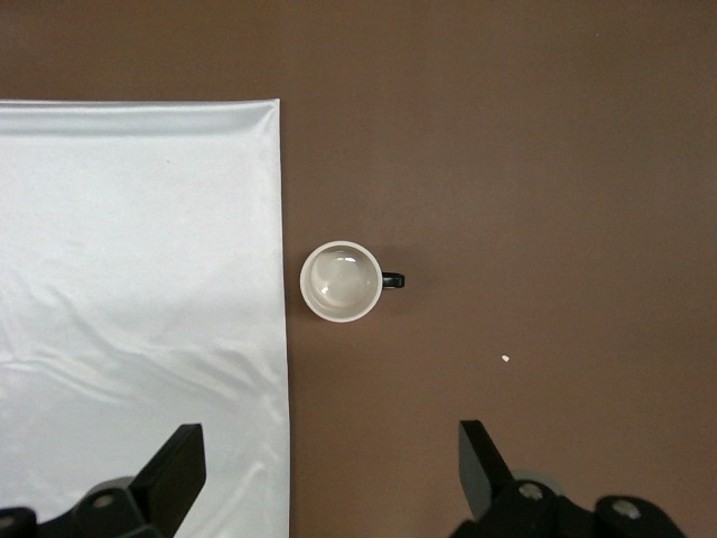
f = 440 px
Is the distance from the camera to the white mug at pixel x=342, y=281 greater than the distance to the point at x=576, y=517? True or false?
True

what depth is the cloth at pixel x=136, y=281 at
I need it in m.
0.575 meters

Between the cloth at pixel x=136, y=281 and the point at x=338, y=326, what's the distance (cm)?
27.7 centimeters

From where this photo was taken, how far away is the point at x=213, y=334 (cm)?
58.3 centimeters

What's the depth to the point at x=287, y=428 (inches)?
23.3 inches

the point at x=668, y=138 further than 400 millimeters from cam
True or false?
True

